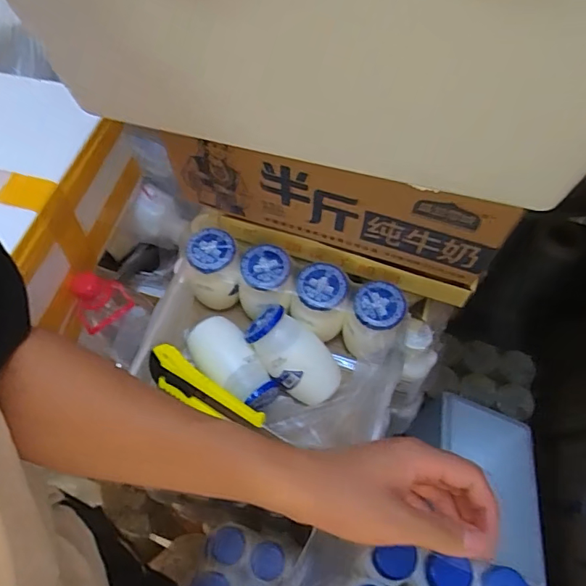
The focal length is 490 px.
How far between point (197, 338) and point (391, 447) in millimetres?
234

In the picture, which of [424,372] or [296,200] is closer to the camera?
[296,200]

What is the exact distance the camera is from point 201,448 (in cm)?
31.4

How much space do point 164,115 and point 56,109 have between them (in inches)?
15.16

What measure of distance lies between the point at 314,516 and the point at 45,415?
0.179 meters

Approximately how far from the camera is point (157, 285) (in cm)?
74.8

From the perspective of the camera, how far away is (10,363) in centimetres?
31.1

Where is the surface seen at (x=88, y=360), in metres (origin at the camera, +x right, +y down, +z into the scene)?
(-0.140, 0.046, 0.336)

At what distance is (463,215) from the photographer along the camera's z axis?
13.82 inches

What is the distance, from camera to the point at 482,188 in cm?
30.9

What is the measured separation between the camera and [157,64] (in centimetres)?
29.5

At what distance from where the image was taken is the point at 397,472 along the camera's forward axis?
0.304 meters

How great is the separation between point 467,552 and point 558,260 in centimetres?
107.3

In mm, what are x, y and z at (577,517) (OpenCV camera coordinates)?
(527, 416, 909)

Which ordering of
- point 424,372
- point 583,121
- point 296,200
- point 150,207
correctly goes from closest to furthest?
point 583,121 < point 296,200 < point 424,372 < point 150,207

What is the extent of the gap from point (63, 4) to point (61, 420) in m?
0.243

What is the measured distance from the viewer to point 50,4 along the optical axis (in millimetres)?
273

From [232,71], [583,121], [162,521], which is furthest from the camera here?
[162,521]

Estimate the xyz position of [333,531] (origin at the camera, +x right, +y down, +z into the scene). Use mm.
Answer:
(25, 145, 299)

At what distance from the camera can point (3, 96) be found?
2.035ft

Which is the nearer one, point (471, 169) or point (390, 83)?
point (390, 83)

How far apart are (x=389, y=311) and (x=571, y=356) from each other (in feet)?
2.865

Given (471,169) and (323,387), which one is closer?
(471,169)
